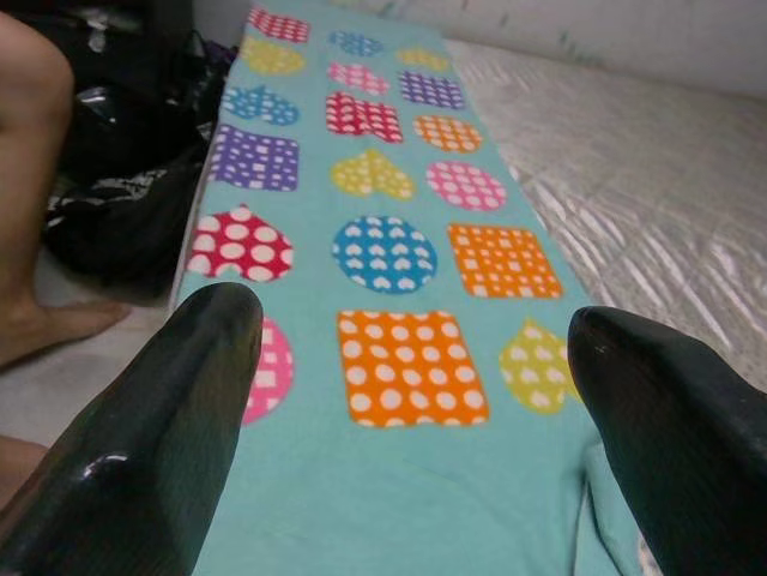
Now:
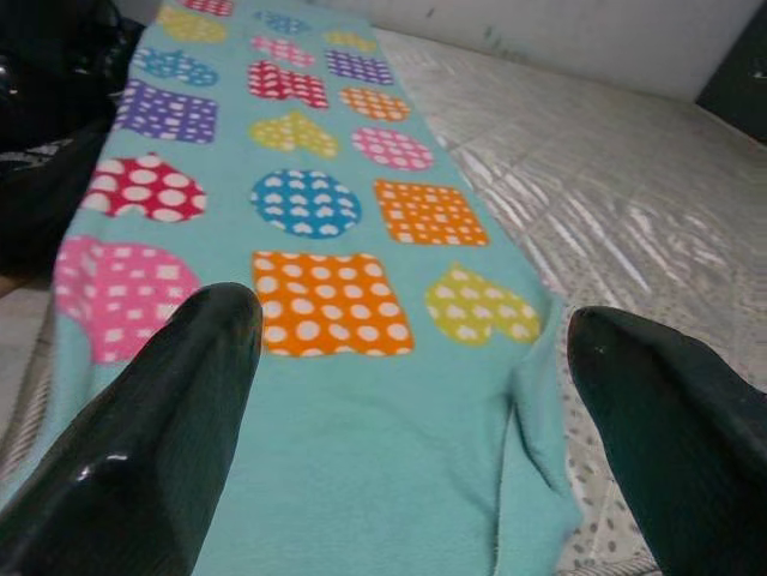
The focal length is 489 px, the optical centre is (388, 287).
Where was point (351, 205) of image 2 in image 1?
[427, 255]
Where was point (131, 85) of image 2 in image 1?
[221, 131]
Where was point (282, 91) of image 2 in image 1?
[358, 126]
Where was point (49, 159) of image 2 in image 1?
[145, 190]
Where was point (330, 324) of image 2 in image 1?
[410, 391]
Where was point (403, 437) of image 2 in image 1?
[480, 516]
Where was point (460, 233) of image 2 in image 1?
[534, 283]
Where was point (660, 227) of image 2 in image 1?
[746, 267]
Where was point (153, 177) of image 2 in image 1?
[246, 231]
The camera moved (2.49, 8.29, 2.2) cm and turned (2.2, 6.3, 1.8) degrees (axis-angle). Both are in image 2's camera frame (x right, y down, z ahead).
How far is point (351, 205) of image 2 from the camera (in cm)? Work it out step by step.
Match in image 1: (427, 255)
Lens distortion: small
Without the rotation = (427, 255) rotated by (-2.2, -6.3, -1.8) degrees = (372, 274)
Parallax in y = 274 - 205 = 69 px
Pixels from centre = 274 - 287 = -13 px
Depth = (focal length * move down - pixels from centre * move ahead) / parallax = (489 * 8.29 - (-13) * 2.2) / 69 = (4053.81 - (-28.6)) / 69 = 4082.41 / 69 = 59.2 cm
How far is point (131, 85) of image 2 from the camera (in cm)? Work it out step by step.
Match in image 1: (221, 131)
Lens distortion: small
Without the rotation = (221, 131) rotated by (-2.2, -6.3, -1.8) degrees = (156, 151)
Parallax in y = 151 - 85 = 66 px
Pixels from centre = 151 - 287 = -136 px
Depth = (focal length * move down - pixels from centre * move ahead) / parallax = (489 * 8.29 - (-136) * 2.2) / 66 = (4053.81 - (-299.2)) / 66 = 4353.01 / 66 = 66.0 cm
